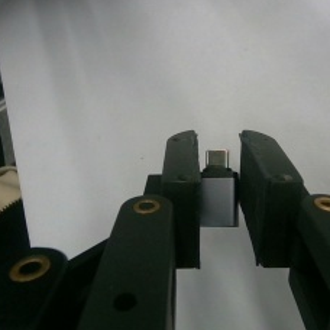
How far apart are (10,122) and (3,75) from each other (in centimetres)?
4.0

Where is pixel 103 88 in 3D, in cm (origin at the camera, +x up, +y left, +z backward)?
(4.2, 3.3, -17.8)

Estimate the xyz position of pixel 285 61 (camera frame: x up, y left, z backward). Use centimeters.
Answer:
(4.8, -5.6, -14.1)

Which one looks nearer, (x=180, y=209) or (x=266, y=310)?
(x=180, y=209)

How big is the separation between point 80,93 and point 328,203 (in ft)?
0.49

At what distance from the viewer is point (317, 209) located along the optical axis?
68 millimetres

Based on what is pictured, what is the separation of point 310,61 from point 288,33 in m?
0.02

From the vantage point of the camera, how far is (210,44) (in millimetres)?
161

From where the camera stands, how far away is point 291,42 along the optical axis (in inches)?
5.63

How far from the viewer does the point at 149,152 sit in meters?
0.15

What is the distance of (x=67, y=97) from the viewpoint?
0.19 meters

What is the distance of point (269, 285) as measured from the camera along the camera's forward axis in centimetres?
11.1

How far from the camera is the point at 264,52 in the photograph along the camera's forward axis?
147 millimetres

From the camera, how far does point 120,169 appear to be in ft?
0.51

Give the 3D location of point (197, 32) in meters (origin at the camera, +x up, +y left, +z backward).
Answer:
(0.071, -0.018, -0.167)

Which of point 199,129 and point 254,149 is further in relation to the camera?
point 199,129

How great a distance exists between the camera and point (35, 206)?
0.549 feet

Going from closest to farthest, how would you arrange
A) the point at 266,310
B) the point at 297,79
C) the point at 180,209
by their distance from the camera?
1. the point at 180,209
2. the point at 266,310
3. the point at 297,79

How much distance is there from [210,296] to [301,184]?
0.07m

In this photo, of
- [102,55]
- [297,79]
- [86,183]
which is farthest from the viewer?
[102,55]

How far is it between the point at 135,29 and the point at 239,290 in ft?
0.50

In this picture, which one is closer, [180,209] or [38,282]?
[38,282]

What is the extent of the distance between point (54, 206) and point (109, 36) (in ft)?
0.34
